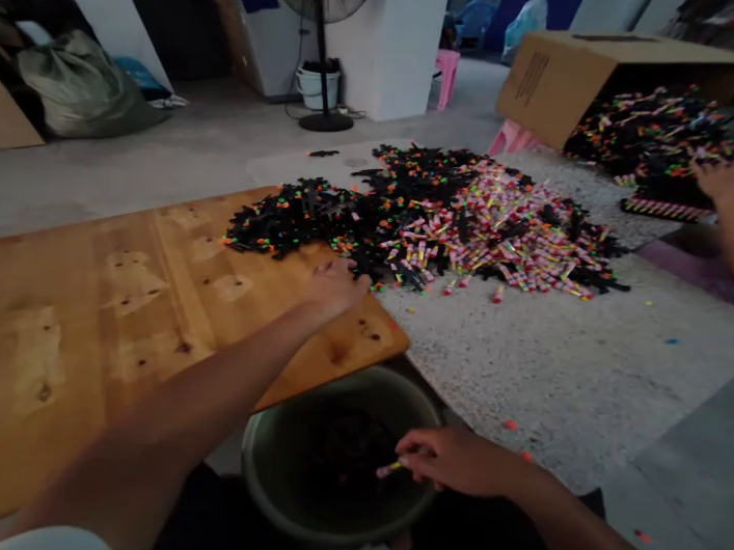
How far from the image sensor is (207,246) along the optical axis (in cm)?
69.6

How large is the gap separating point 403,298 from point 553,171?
0.87 metres

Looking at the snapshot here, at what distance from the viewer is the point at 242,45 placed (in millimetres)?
2771

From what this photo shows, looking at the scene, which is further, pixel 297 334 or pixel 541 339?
pixel 541 339

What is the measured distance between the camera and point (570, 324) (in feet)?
1.94

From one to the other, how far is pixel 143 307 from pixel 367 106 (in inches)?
115.26

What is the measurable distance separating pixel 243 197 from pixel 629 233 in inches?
38.50

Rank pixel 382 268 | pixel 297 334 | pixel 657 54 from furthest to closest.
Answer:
1. pixel 657 54
2. pixel 382 268
3. pixel 297 334

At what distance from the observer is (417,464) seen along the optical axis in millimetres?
392

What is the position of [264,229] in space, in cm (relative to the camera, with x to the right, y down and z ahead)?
(-21.8, -12.7, 70.1)

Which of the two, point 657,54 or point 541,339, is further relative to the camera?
point 657,54

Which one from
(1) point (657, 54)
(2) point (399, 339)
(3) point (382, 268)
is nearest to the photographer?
(2) point (399, 339)

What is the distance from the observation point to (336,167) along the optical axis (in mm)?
1032

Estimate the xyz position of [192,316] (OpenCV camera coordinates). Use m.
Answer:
(-0.296, 0.093, 0.563)

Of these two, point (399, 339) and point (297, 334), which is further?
point (399, 339)

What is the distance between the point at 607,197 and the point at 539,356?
2.486ft

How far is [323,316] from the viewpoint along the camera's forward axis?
43.6 centimetres

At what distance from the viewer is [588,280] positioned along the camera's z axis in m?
0.67

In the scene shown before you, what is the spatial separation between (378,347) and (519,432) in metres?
0.24

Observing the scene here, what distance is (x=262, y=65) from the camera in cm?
272.7

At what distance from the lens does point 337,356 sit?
503mm

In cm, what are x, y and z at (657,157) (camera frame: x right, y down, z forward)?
(87.7, -47.3, 97.4)

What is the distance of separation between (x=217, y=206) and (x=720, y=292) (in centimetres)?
124.6
